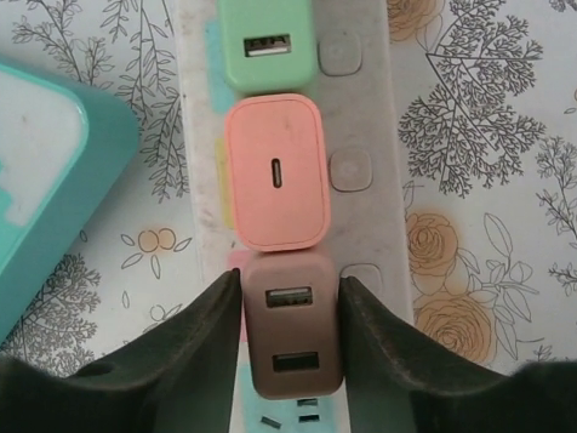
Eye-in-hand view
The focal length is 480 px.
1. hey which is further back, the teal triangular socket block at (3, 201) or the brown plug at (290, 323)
the teal triangular socket block
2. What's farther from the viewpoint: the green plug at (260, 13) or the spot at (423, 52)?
the spot at (423, 52)
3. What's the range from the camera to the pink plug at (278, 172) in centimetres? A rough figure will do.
~13 centimeters
